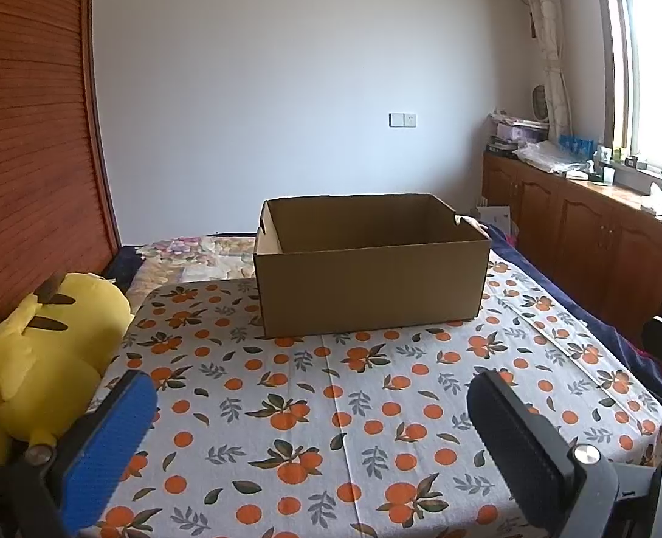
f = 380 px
Checking the spot at (608, 440) against the spot at (571, 174), the farther from the camera turns out to be the spot at (571, 174).
The spot at (150, 139) sits 2.0 m from the camera.
From where the picture was taken, the spot at (318, 51) is about 1.9 m away.
The depth of the spot at (118, 125) is 1.9 m.
The spot at (574, 6) appears at a camera distance of 1.4 m.
The 3D distance between the spot at (534, 471) and the spot at (118, 125) comes to 2.4 m.
